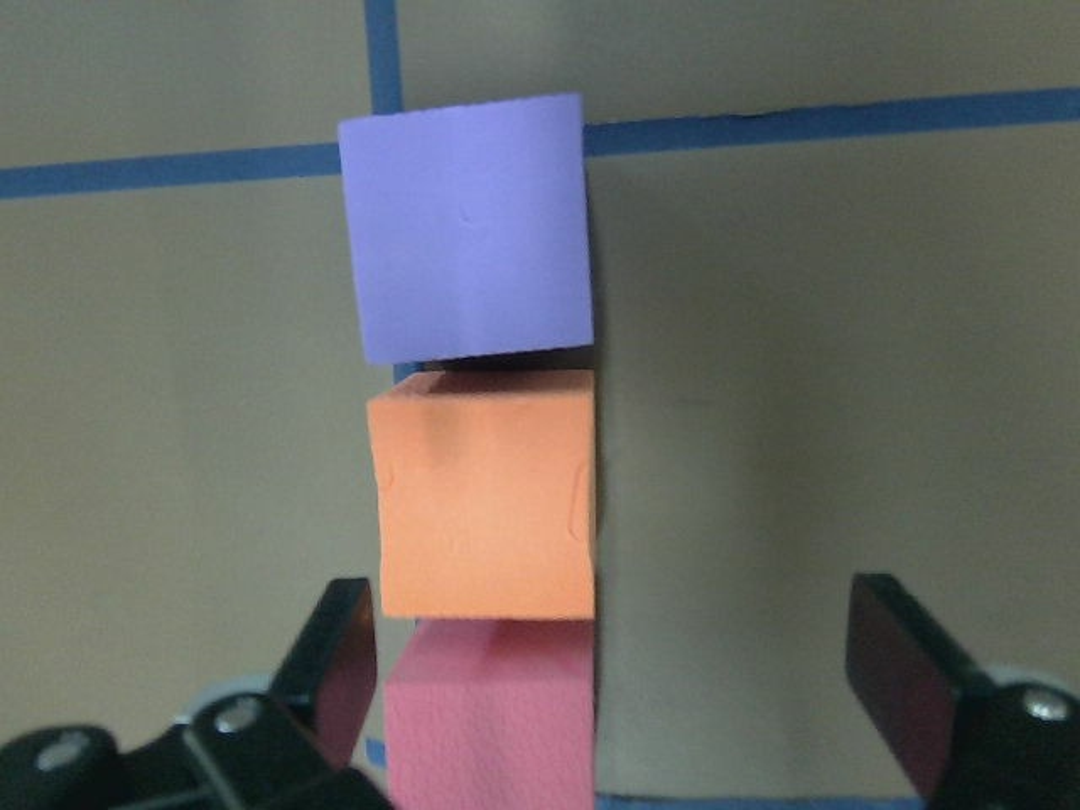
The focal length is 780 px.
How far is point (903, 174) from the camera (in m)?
0.226
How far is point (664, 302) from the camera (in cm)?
23.6
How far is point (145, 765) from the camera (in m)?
0.098
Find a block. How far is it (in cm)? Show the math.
Pixel: (463, 194)
Edge pixels: (352, 241), (585, 218)
Apparent size = sqrt((585 - 352)^2 + (241 - 218)^2) = 234 px
True size ≈ 5.7 cm
Depth = focal length * true size / apparent size = 780 * 5.7 / 234 = 19.0 cm
